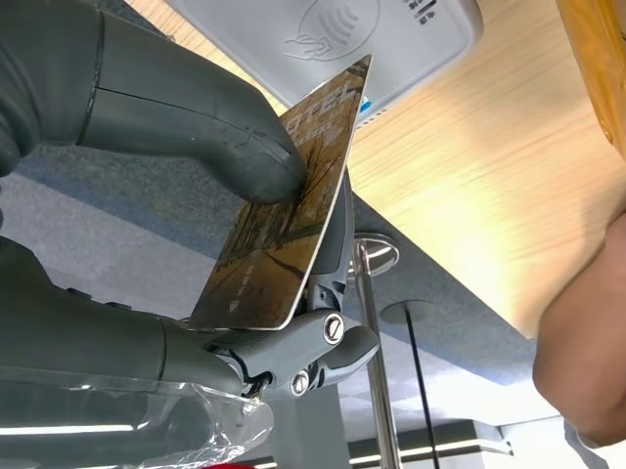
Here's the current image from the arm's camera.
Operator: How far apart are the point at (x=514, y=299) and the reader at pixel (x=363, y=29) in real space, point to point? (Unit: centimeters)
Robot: Straight line: 37.1 centimeters.
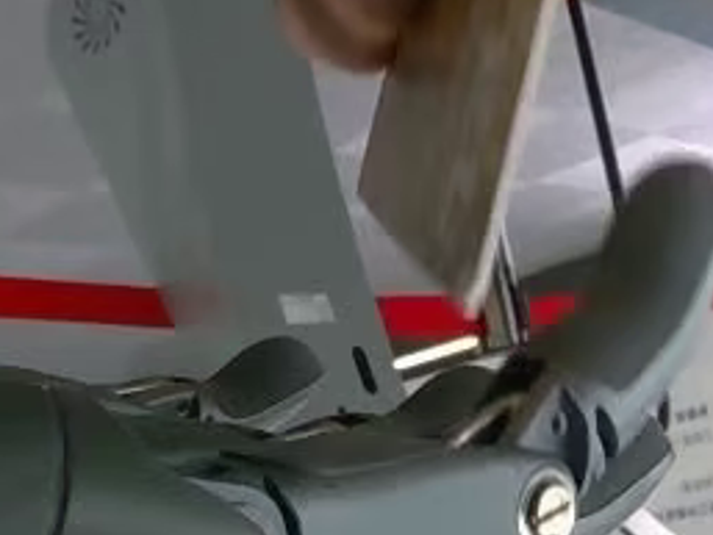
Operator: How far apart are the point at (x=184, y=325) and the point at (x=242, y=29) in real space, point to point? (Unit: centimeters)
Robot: Straight line: 31.5 centimeters.
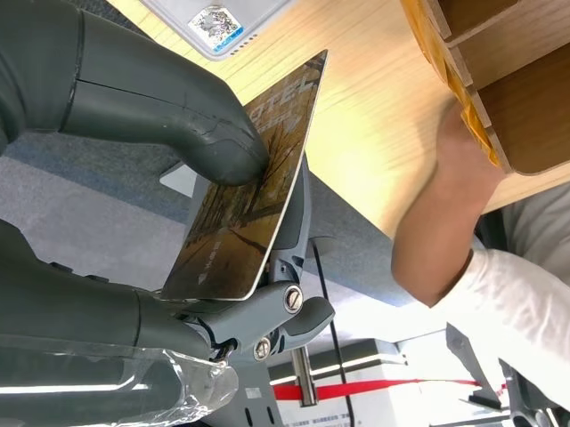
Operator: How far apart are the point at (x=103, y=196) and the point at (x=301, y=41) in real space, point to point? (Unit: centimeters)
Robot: Straight line: 157.4 centimeters.
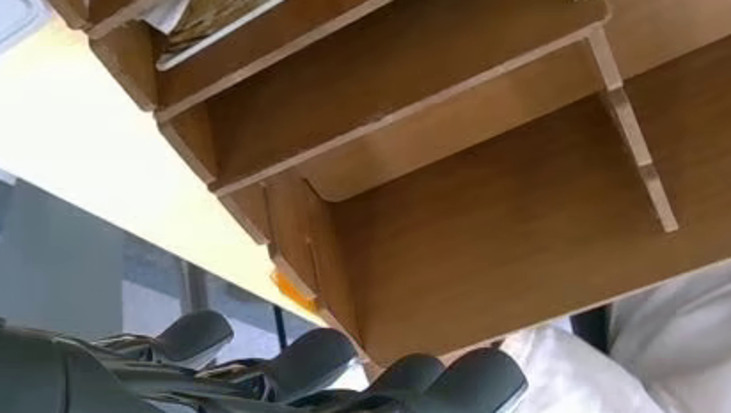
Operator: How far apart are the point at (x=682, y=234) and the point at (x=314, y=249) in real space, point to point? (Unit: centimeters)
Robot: Straight line: 10.6 centimeters.
